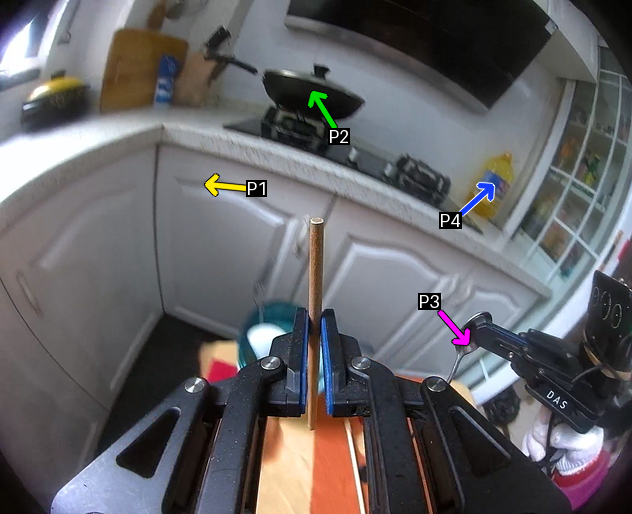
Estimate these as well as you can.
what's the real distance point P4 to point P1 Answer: ~108.8 cm
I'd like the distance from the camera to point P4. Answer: ~82.1 cm
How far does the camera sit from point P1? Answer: ~51.4 cm
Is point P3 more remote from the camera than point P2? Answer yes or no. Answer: no
